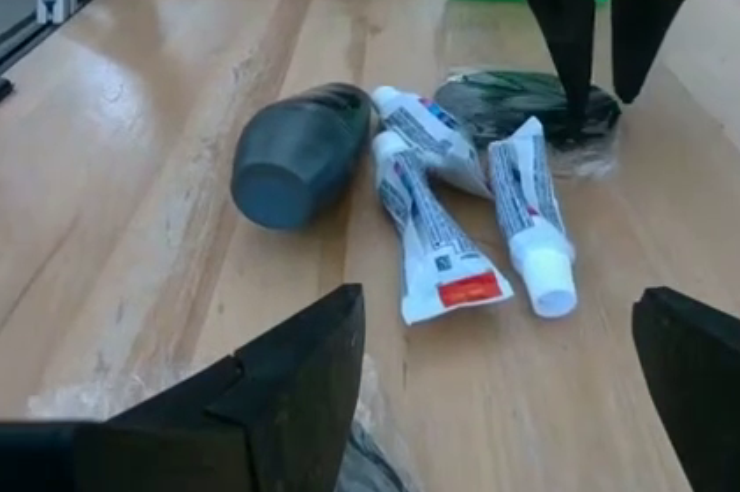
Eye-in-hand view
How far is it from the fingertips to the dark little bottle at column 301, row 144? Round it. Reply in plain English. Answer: Straight-line range from the fingertips to the dark little bottle at column 301, row 144: 0.13 metres.
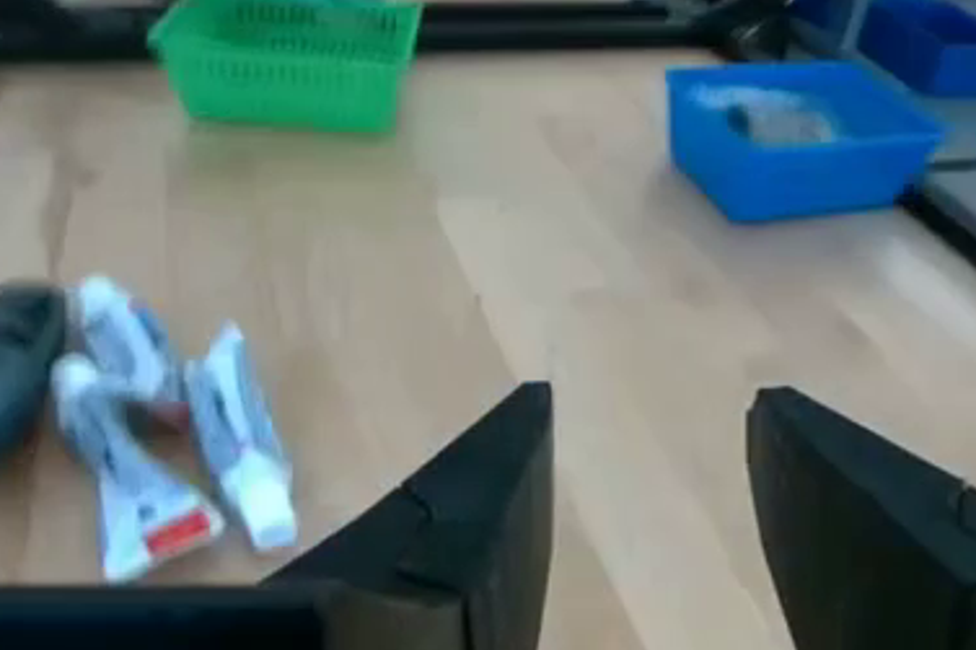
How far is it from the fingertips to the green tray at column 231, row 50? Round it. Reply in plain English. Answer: Straight-line range from the fingertips to the green tray at column 231, row 50: 0.45 metres.
